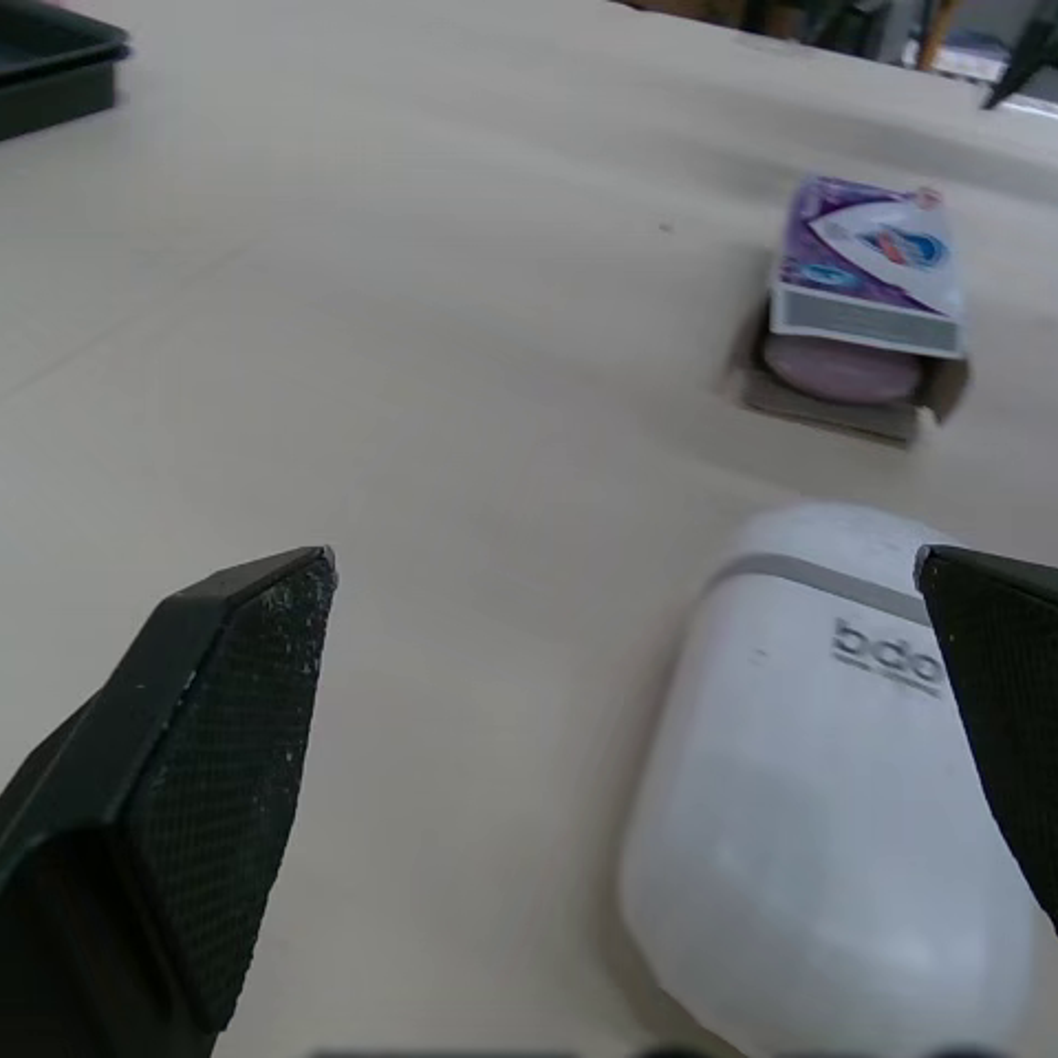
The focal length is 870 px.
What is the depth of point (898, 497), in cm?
25.1
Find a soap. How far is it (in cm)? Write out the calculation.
Pixel: (843, 369)
Endpoints: (763, 359), (917, 386)
Size in the image = √((917 − 763)² + (386 − 359)²) = 156 px
True size ≈ 4.7 cm
Depth = focal length × true size ÷ size in the image = 870 × 4.7 ÷ 156 = 26.2 cm
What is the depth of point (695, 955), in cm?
12.5
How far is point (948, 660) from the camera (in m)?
0.10
